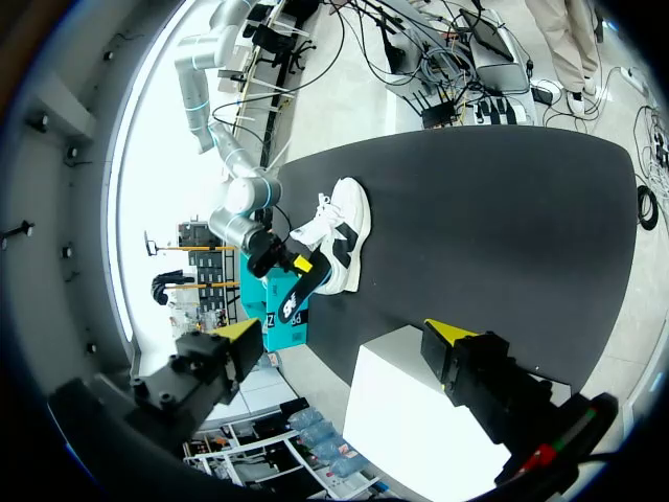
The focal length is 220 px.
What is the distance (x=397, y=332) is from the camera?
0.39 m

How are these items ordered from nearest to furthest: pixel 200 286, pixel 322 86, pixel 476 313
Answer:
pixel 476 313 < pixel 322 86 < pixel 200 286

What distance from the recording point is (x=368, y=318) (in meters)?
0.52

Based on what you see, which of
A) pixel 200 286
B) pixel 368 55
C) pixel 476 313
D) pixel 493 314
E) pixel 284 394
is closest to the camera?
pixel 493 314

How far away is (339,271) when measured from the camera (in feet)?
1.66

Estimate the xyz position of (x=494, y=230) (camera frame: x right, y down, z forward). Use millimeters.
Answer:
(246, -21, 292)

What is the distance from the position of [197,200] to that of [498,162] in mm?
3461

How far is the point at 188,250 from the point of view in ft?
7.34

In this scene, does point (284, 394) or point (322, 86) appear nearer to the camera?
point (322, 86)

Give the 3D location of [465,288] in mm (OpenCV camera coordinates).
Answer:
(214, 77, 334)

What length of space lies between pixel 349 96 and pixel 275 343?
2057mm

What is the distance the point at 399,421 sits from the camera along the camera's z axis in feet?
0.85

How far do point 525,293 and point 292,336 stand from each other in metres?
0.72

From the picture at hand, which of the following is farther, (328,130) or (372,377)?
(328,130)

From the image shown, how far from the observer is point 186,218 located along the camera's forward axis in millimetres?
2655

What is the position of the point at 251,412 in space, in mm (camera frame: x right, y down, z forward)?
(-1245, 2323, 2164)

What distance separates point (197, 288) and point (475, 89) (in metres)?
3.45

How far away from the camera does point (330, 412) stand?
2033 millimetres

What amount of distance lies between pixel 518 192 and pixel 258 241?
0.57 metres

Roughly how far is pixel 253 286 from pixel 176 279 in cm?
200.1

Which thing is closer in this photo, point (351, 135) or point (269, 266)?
point (269, 266)

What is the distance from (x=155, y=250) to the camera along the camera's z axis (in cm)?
187.0

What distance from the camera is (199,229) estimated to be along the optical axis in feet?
8.16
